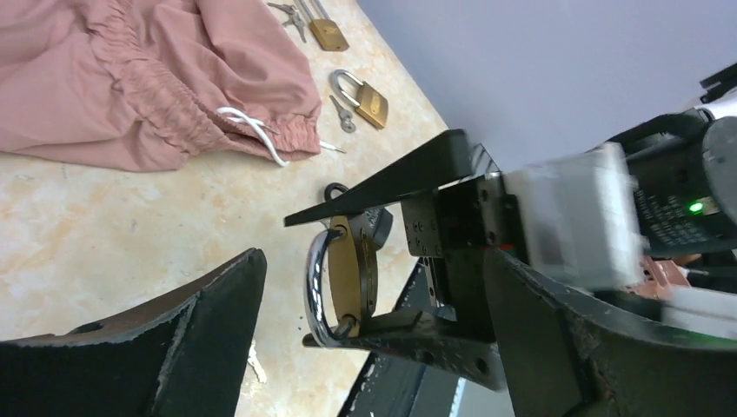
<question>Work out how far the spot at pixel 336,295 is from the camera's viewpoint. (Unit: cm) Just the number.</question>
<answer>22.3</answer>
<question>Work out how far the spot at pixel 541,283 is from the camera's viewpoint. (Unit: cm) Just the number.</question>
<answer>10.4</answer>
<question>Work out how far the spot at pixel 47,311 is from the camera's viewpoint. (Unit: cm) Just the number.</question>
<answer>22.3</answer>
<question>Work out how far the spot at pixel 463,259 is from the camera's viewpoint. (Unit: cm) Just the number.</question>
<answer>19.2</answer>
